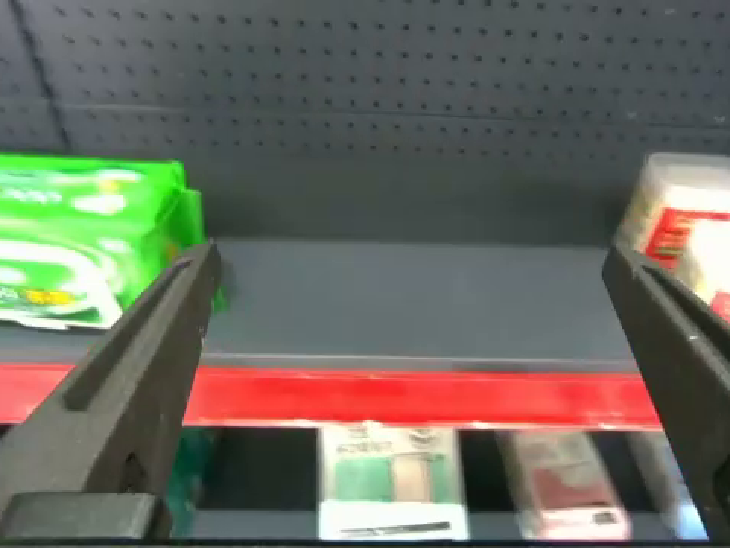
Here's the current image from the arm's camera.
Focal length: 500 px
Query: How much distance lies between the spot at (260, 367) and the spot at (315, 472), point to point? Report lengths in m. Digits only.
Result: 0.399
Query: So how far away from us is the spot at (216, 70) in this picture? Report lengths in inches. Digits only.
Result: 19.3
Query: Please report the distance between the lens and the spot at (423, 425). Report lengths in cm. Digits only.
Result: 32.6
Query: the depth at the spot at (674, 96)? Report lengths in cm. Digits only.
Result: 50.6
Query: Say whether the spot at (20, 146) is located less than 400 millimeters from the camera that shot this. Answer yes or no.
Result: no
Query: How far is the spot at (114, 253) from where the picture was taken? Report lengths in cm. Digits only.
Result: 27.7
